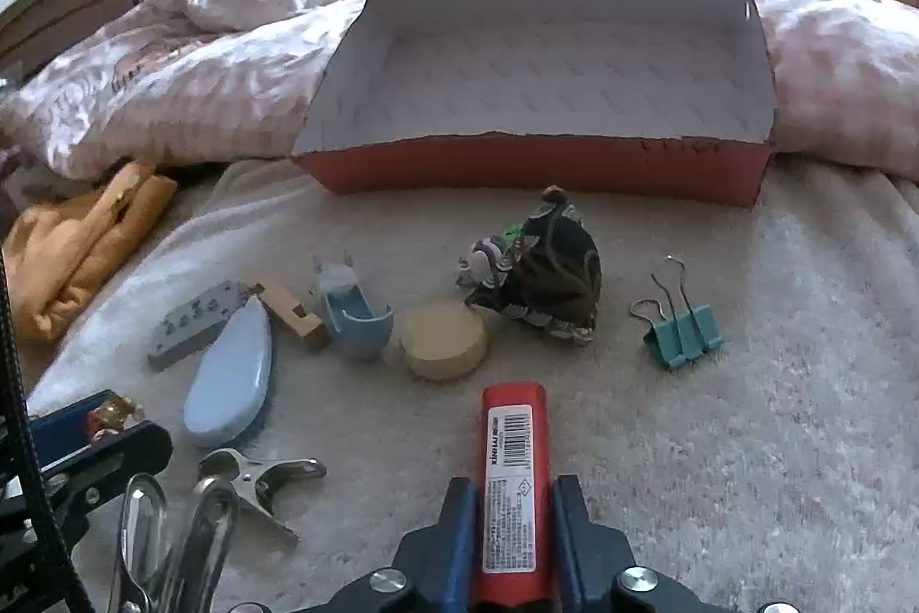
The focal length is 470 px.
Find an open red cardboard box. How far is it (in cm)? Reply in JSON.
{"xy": [538, 163], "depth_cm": 22.5}
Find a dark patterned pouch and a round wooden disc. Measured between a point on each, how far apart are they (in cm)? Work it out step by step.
Dark patterned pouch: pixel (546, 279), depth ≈ 15.2 cm
Round wooden disc: pixel (443, 338), depth ≈ 16.1 cm
Offset across the image ≈ 4.0 cm
Depth offset = 16.1 − 15.2 = 0.9 cm
Distance = √(offset across the image² + depth offset²) = √(4.0² + 0.9²) = 4.1 cm
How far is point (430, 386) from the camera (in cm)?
16.3
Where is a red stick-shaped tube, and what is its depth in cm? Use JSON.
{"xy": [513, 492], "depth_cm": 11.7}
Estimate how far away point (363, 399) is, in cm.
16.3
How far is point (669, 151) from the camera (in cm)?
19.5
